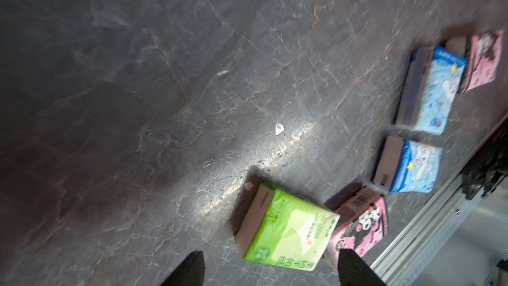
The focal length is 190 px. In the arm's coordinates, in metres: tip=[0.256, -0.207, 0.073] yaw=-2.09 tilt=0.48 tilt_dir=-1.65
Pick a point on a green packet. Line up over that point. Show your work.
Green packet: at (287, 227)
Spot straight below the gripper: (237, 199)
Gap right in the image ≈ 0.030 m
Gap up in the image ≈ -0.015 m
Image right, in the arm's axes = (cos(yaw), sin(yaw)) = (cos(-2.09), sin(-2.09)) = (-0.496, -0.868)
Image up, in the arm's axes = (-sin(yaw), cos(yaw)) = (0.868, -0.496)
Move = gap right × image right + gap up × image up = 0.030 × (-0.496, -0.868) + (-0.015) × (0.868, -0.496) = (-0.028, -0.019) m
Target = tip + move = (0.256, -0.207) + (-0.028, -0.019) = (0.228, -0.226) m
Distance to move = √((-0.028)² + (-0.019)²) = 0.034 m
Already lined up (within 0.02 m)? 0.034 ≥ 0.02, so no
